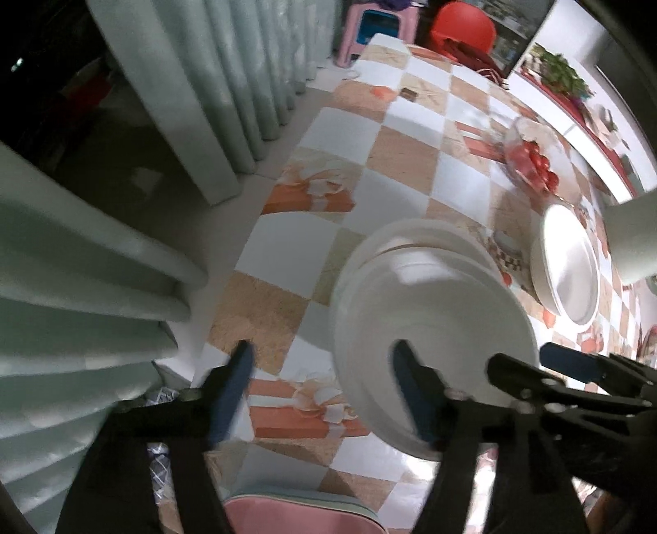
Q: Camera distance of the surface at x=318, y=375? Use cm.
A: 17.3 centimetres.
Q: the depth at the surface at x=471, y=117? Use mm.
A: 226 millimetres.
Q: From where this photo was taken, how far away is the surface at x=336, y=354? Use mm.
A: 133 millimetres.
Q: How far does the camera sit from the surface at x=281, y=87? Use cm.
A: 65.3 centimetres.
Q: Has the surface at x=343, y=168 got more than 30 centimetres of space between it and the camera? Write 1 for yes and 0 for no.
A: 0
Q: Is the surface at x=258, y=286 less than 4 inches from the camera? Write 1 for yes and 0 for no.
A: 0
